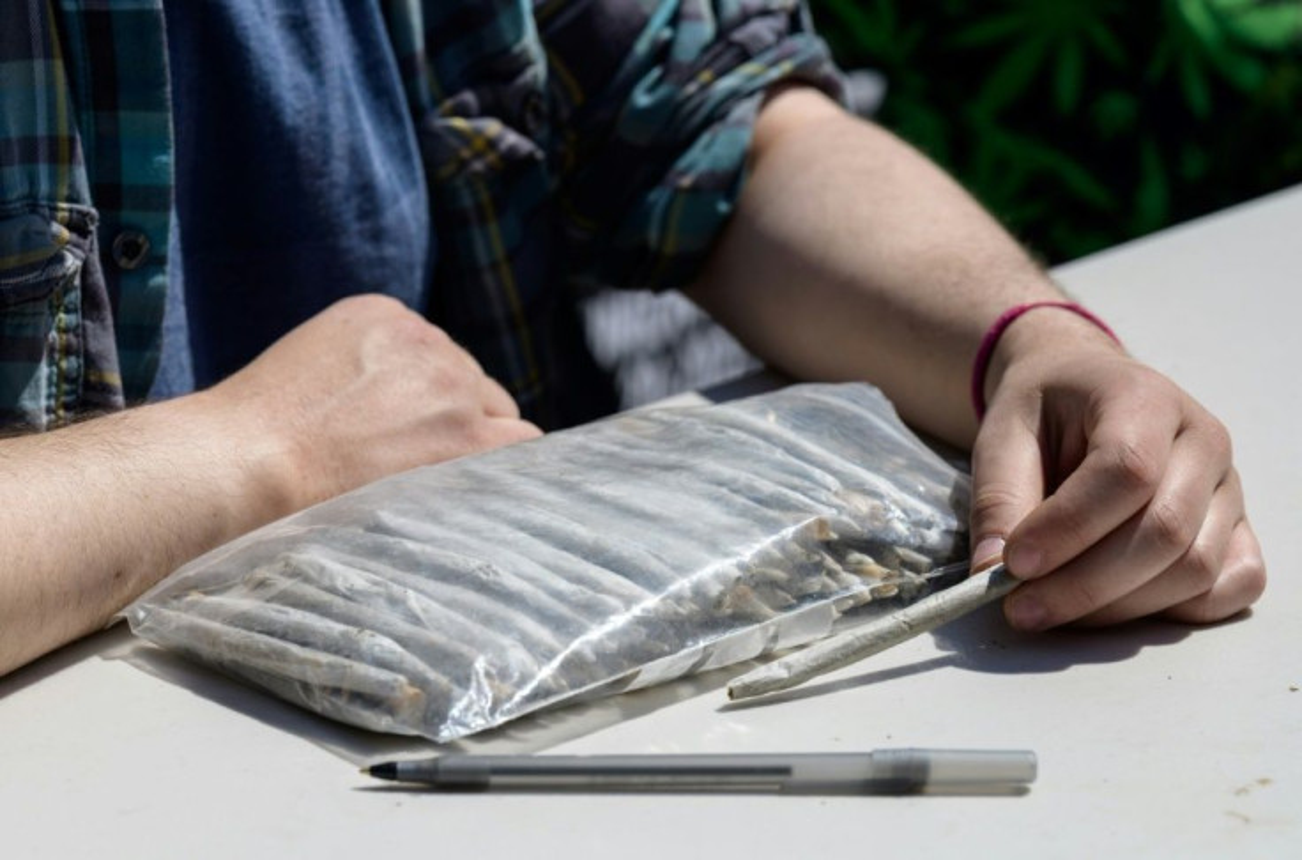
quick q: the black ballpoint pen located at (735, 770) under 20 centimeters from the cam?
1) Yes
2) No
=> 2
